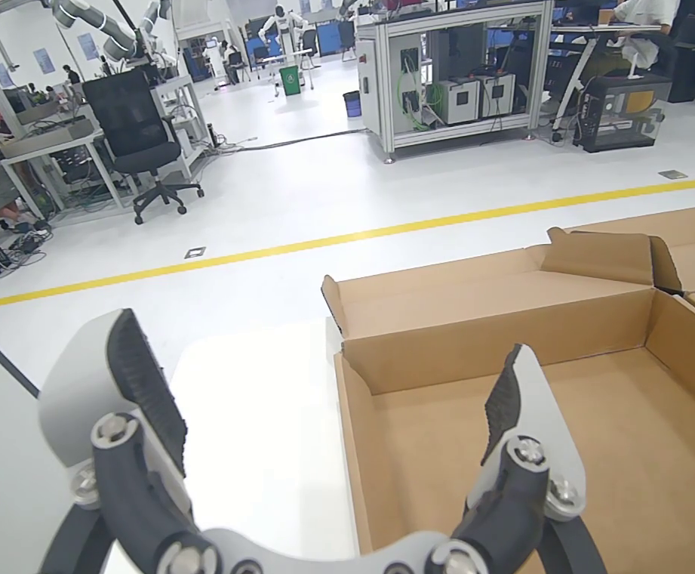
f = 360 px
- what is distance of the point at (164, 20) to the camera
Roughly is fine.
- 4.0 metres
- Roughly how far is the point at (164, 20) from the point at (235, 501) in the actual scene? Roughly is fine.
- 5.2 metres
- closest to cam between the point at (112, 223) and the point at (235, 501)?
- the point at (235, 501)
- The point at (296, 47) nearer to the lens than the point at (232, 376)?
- no
